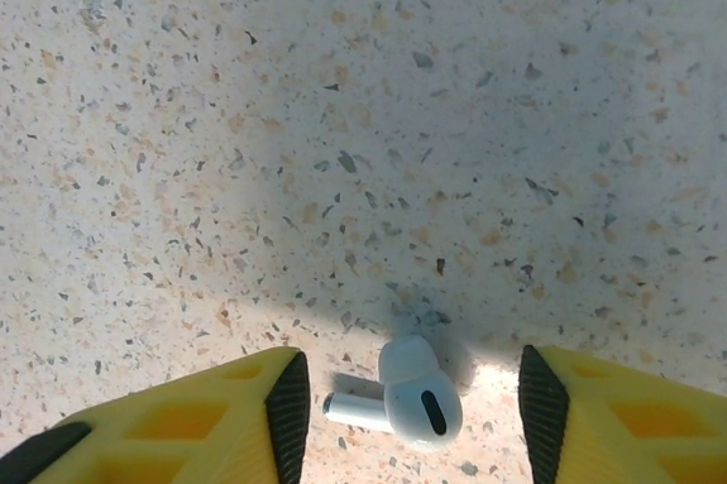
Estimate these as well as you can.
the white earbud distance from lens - 4 inches
